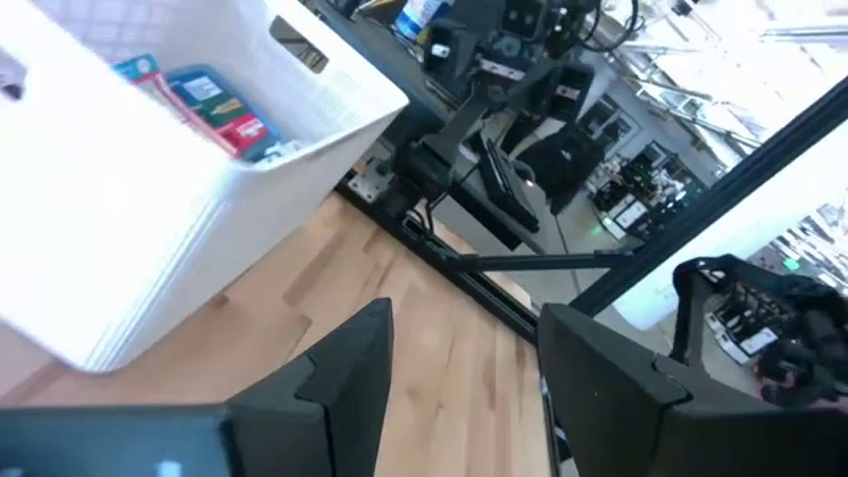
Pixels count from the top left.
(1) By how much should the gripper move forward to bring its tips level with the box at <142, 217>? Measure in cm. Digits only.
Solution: 11.9
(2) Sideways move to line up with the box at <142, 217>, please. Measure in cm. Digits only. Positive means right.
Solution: -16.1
